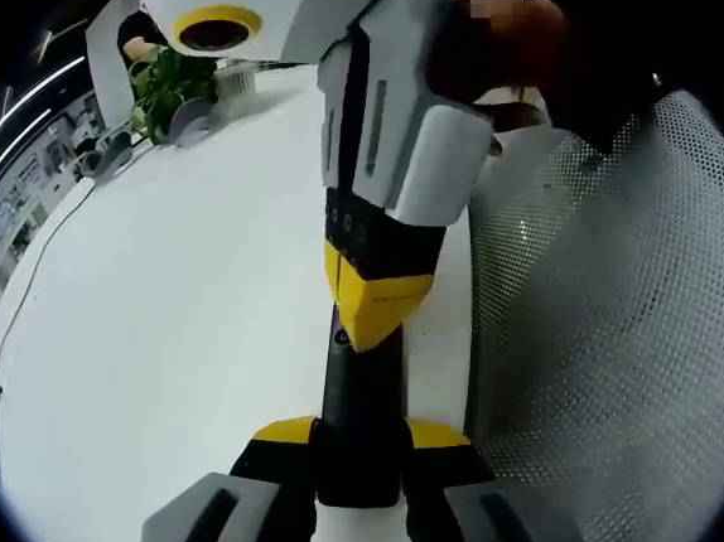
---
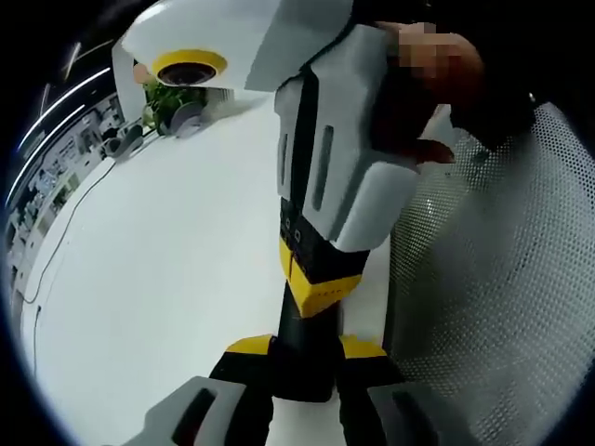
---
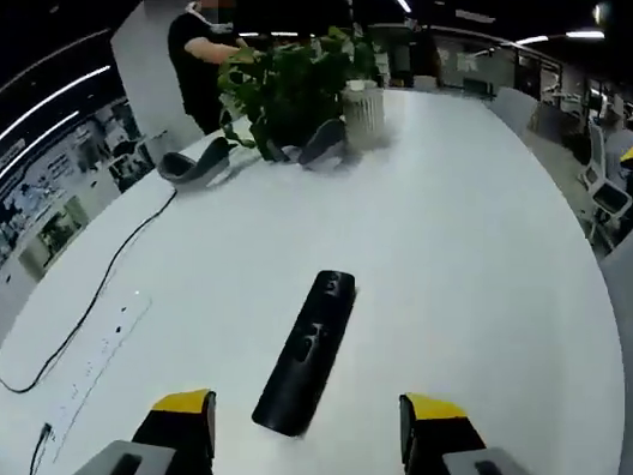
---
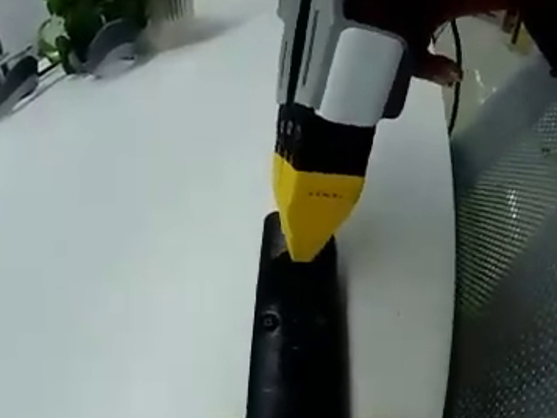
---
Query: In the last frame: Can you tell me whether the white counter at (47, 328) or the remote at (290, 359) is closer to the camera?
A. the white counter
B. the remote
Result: B
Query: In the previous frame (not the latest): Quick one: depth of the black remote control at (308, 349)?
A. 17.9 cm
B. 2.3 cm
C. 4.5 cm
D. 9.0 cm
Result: A
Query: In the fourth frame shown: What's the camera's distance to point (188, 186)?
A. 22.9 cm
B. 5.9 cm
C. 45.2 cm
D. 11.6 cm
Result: A
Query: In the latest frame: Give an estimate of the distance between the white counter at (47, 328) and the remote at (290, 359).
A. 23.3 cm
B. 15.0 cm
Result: B
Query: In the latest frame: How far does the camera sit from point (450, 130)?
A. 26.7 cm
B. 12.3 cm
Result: A
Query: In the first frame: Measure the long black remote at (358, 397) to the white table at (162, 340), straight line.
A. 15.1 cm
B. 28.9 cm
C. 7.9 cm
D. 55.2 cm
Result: A
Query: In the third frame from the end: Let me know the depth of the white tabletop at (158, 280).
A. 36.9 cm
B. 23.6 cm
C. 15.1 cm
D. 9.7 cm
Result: C
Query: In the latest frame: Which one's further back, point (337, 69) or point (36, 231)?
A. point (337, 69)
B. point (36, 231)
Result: B
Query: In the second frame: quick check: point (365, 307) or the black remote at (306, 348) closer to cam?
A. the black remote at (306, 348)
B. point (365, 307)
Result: A
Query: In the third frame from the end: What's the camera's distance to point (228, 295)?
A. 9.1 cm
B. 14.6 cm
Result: B
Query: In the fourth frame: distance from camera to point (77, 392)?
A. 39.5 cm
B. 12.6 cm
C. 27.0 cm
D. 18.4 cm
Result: B
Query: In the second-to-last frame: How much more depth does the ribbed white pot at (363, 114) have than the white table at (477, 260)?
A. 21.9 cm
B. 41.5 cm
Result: A
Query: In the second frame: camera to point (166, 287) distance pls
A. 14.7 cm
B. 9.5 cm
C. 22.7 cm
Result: A
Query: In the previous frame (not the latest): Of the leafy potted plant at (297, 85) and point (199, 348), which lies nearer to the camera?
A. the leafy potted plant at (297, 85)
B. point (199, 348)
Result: B
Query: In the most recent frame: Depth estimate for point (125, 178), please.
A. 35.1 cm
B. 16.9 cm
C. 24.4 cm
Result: C
